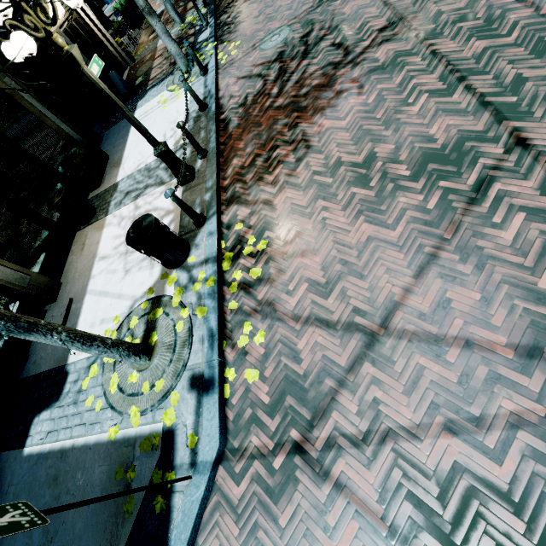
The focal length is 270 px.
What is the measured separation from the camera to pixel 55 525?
3.67 meters

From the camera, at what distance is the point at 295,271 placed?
12.8ft

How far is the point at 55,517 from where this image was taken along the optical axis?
3727mm

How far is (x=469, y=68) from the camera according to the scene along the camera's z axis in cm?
412

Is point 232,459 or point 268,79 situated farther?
point 268,79

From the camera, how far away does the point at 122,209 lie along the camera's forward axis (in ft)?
22.3

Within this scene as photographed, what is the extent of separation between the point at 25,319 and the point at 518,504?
187 inches

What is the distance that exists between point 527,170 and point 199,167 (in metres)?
5.53

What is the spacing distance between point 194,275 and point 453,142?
427 centimetres

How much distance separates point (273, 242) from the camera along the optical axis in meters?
4.34

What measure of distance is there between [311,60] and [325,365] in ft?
21.8

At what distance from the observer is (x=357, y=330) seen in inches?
125

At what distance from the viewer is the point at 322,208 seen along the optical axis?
4195mm

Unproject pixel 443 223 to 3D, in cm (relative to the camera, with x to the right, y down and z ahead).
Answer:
(204, -59, 328)

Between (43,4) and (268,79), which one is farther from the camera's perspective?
(268,79)

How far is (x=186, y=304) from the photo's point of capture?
439 cm

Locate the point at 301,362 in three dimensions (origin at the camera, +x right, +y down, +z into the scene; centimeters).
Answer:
(35, 108, 331)

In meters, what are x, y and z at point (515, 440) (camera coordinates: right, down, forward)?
(2.00, 1.38, 2.24)

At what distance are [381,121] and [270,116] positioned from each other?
2536 mm

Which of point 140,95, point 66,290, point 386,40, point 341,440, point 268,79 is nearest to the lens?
point 341,440

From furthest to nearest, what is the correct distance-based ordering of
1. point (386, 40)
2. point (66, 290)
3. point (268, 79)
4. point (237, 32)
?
1. point (237, 32)
2. point (268, 79)
3. point (66, 290)
4. point (386, 40)

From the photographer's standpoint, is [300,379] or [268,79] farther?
[268,79]

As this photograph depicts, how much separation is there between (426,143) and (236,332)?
150 inches
